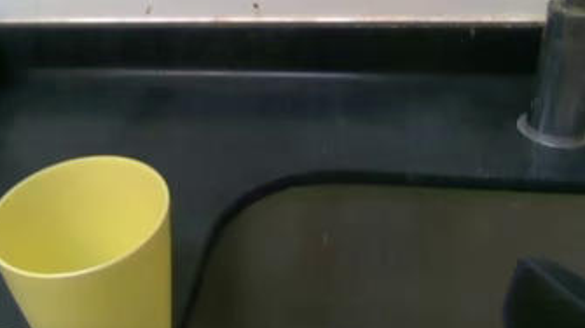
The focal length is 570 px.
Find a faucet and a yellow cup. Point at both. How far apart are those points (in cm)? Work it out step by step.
Faucet: pixel (584, 65), depth: about 35.9 cm
Yellow cup: pixel (75, 227), depth: about 27.1 cm
Gap across the image: about 30.6 cm
Depth gap = 35.9 - 27.1 = 8.8 cm
Straight-line distance = sqrt(gap across the image^2 + depth gap^2) = sqrt(30.6^2 + 8.8^2) = 31.8 cm
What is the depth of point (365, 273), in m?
0.311
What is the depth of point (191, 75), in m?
0.520
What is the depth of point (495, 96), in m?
0.445
